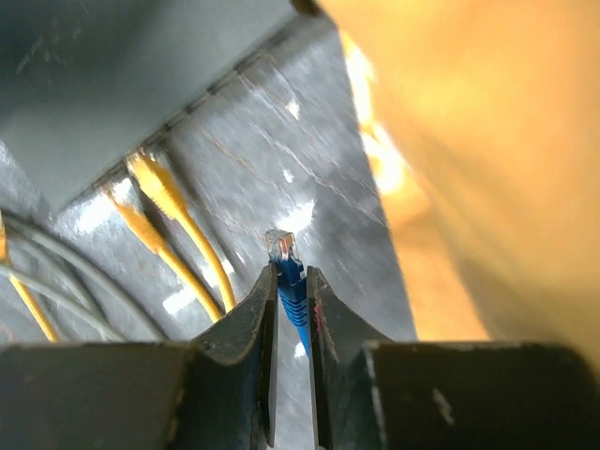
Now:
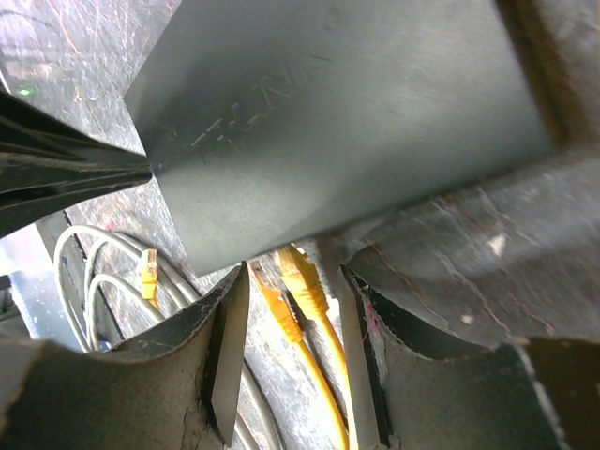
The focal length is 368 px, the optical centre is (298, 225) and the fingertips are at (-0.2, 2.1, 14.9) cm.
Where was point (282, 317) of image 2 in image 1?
[142, 229]
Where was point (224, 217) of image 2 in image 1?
[71, 142]
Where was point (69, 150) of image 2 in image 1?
out of view
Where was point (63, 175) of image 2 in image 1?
out of view
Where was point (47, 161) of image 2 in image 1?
out of view
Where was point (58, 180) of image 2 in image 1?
out of view
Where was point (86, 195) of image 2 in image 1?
out of view
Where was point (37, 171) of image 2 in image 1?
out of view
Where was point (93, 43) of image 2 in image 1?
out of view
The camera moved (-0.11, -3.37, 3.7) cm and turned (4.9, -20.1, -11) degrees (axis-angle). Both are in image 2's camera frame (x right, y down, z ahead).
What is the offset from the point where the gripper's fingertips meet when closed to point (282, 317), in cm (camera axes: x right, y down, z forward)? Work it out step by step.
In image 1: (142, 229)
Lens distortion: small
With the camera's turn undone = (142, 229) rotated by (-4.9, 20.1, 11) degrees = (278, 243)
Disparity in y = 243 - 317 = -74 px
Pixels from centre = 243 - 225 = 18 px
Depth = (focal length * move down - pixels from centre * move ahead) / disparity = (368 * (-3.37) - 18 * 3.7) / (-74) = (-1240.16 - 66.6) / (-74) = -1306.76 / (-74) = 17.7 cm
Right of the camera = (x - centre x) * depth / focal length = (282 - 298) * 17.7 / 368 = -0.8 cm
Down from the camera = (y - centre y) * depth / focal length = (317 - 225) * 17.7 / 368 = 4.4 cm
From the fingertips = (right, down, depth) - fingertips = (-0.8, 4.4, 17.7) - (-0.2, 2.1, 14.9) = (-0.6, 2.3, 2.8) cm
Is that point where the fingertips would close? no
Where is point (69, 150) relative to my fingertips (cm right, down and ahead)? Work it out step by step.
In image 1: out of view, so can't triangulate
Estimated depth ≈ 17.5 cm
Right of the camera = (x - centre x) * depth / focal length = (69 - 298) * 17.5 / 368 = -10.9 cm
Down from the camera = (y - centre y) * depth / focal length = (150 - 225) * 17.5 / 368 = -3.6 cm
From the fingertips = (right, down, depth) - fingertips = (-10.9, -3.6, 17.5) - (-0.2, 2.1, 14.9) = (-10.7, -5.7, 2.6) cm
Is that point where the fingertips would close? no
